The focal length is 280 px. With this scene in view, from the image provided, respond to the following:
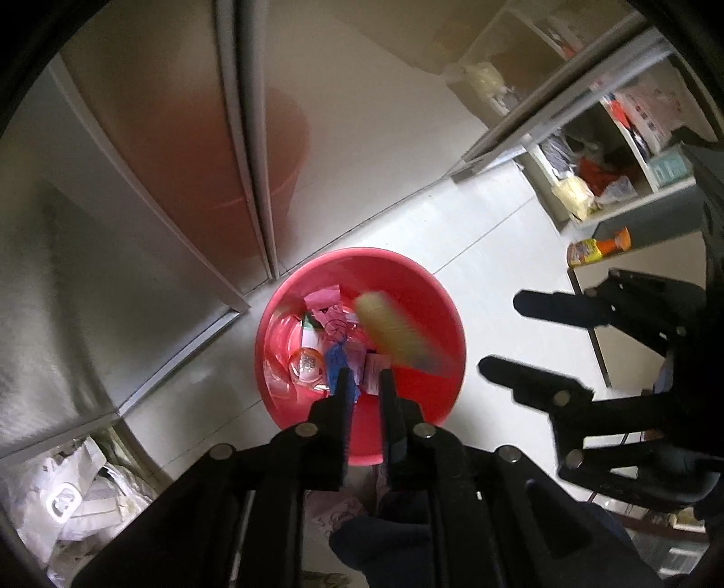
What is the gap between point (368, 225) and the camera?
47.9 centimetres

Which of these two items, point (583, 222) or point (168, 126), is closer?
point (168, 126)

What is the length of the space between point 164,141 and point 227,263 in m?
0.172

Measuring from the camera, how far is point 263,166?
13.3cm

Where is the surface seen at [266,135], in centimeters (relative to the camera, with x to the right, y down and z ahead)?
(-4.7, -8.0, 10.8)

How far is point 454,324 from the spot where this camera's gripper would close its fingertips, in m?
0.135

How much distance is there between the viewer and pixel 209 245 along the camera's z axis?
172 mm

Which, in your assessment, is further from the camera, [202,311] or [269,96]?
[202,311]

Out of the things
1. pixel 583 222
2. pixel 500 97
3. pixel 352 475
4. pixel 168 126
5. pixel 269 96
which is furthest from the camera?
pixel 583 222

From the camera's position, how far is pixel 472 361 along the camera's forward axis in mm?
501

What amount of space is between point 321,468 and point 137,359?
293 mm

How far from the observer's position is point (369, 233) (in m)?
0.478

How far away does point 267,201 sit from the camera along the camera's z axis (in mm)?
175

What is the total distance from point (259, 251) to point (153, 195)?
17.7 cm

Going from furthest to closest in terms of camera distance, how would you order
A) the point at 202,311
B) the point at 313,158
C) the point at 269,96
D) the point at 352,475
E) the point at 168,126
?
the point at 352,475 → the point at 202,311 → the point at 313,158 → the point at 269,96 → the point at 168,126

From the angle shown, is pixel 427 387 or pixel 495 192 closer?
pixel 427 387

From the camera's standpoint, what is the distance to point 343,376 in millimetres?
113

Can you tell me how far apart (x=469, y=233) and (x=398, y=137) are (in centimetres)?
38.5

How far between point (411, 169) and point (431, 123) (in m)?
0.114

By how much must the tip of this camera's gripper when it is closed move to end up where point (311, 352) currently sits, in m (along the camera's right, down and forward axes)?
(-0.072, 0.031, 0.225)

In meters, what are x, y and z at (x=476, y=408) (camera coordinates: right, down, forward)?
(0.226, 0.216, 0.501)

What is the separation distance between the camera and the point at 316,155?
16.0 centimetres

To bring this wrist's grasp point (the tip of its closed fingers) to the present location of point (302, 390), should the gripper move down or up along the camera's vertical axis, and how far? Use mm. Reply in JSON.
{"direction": "down", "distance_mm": 81}

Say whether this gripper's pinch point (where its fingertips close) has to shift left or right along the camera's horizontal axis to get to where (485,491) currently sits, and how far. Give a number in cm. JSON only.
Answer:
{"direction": "right", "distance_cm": 3.6}

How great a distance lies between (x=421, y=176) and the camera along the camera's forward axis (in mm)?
402

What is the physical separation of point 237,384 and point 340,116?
400 millimetres

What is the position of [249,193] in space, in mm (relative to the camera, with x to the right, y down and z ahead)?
(-72, -68, 151)
